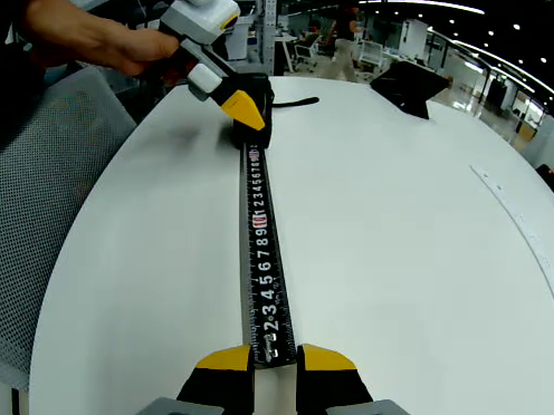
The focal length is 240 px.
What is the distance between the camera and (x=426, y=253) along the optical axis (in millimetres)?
177

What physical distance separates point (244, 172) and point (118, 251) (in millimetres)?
139

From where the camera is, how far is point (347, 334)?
0.426 feet

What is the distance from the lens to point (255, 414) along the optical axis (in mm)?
92

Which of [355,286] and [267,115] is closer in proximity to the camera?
[355,286]

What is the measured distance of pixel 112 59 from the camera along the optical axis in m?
0.180

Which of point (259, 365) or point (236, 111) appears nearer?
point (259, 365)

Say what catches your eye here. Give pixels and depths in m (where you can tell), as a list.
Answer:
- case (252,137): 0.266 m
- blade (260,245): 0.162 m
- grey mesh chair (7,257)

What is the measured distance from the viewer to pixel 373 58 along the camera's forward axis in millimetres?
3779

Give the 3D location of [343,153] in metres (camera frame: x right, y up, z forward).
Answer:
(0.082, 0.069, 0.283)

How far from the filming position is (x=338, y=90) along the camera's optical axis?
50.9 centimetres

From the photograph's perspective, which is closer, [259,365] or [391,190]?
[259,365]

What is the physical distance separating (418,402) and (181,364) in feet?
0.503

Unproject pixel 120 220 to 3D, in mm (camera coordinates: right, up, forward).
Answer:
(-150, -9, 191)

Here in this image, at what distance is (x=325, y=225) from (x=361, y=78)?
4.276m

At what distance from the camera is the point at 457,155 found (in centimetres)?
33.2

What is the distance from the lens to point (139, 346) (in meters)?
0.114

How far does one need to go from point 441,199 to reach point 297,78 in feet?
1.659
